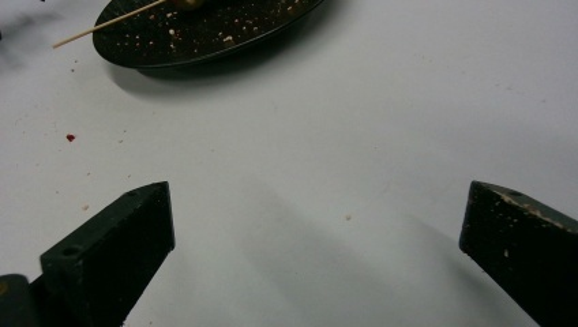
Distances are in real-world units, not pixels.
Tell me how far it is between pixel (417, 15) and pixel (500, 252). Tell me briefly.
About 0.173 m, straight-line.
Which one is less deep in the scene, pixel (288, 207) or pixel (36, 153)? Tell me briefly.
Closer: pixel (288, 207)
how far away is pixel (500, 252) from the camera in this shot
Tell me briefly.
The depth is 0.071 m.
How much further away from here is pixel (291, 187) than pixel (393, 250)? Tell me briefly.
0.026 m farther.
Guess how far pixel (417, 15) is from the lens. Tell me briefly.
It's about 0.192 m away.
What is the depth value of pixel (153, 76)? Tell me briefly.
Somewhere near 0.218 m.
